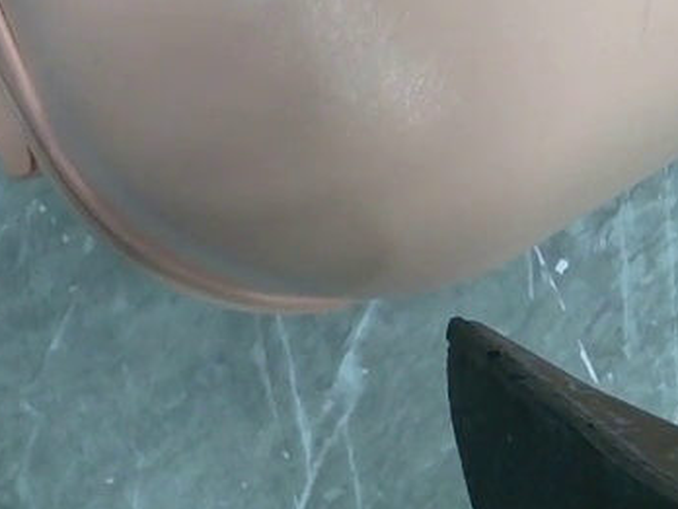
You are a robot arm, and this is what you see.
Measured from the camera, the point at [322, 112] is 153 millimetres away.
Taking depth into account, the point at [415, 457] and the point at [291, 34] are 292 millimetres apart.
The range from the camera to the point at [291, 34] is 147 millimetres.
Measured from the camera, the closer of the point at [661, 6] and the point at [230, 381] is the point at [661, 6].
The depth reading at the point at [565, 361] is 432 millimetres.
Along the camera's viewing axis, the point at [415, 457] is 403 millimetres out.
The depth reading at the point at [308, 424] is 384 millimetres.
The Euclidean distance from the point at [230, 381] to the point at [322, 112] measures 238 millimetres.
